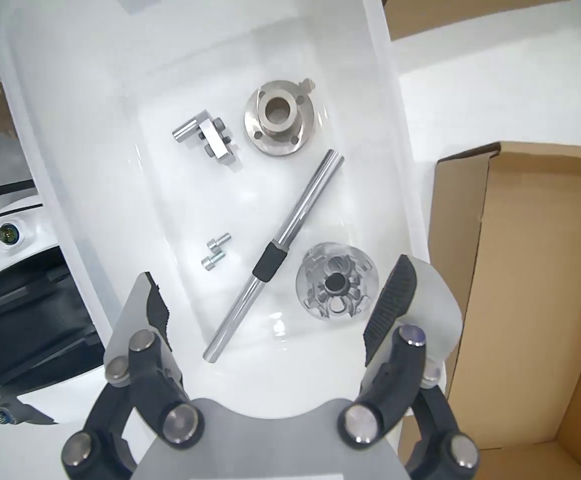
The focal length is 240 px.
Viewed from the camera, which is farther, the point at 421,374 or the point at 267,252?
the point at 267,252

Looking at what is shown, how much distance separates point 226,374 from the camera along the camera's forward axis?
0.816 feet

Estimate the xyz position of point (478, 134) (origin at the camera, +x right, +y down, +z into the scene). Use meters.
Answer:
(0.165, -0.093, 0.210)

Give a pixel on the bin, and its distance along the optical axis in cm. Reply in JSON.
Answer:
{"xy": [195, 48], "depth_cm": 19.8}

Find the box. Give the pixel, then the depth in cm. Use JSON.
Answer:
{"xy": [534, 283], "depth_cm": 22.6}

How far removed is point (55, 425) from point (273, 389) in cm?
87.9

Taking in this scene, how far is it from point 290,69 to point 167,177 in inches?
5.66

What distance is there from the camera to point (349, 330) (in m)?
0.240

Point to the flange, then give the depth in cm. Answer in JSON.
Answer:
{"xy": [261, 133], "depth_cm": 20.3}

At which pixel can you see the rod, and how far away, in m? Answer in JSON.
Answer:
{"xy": [301, 204], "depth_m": 0.219}

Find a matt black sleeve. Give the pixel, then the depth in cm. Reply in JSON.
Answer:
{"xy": [269, 259], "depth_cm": 21.8}

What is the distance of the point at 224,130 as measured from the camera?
0.685ft

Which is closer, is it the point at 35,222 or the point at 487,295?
the point at 487,295

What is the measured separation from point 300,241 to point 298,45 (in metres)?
0.168

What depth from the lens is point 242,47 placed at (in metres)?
0.198

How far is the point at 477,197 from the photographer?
151 millimetres

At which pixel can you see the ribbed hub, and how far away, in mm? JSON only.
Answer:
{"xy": [315, 278], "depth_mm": 184}

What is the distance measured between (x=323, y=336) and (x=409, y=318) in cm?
17.6

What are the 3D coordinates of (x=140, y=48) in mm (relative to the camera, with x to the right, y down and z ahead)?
(-131, -166, 196)

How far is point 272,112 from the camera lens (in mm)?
195

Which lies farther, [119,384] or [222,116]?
[222,116]

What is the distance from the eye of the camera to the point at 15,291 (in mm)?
482

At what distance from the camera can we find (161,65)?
0.200m
